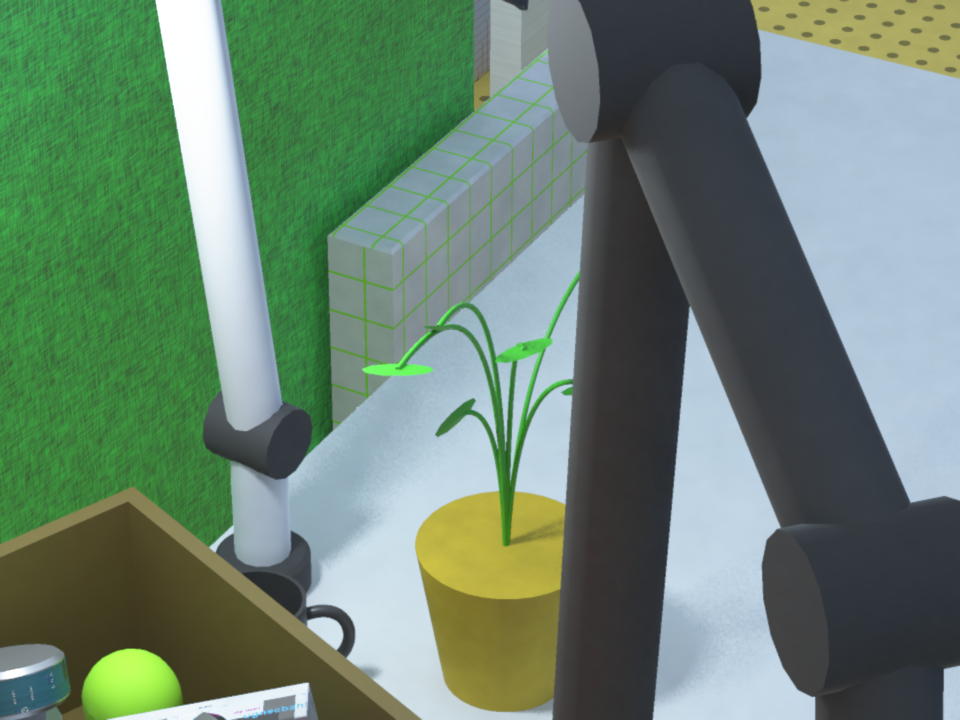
**Estimate the distance that separates the spot at pixel x=274, y=467 and the spot at pixel x=913, y=494. Give it in m. Tell me briefly.**
It's about 0.57 meters.

**For this image, is the spot at pixel x=913, y=494 less than 5.1 meters away from the camera?**
yep

**depth from camera for the spot at pixel x=61, y=697
Give it in m. Tell me briefly.**
The depth is 2.18 meters.

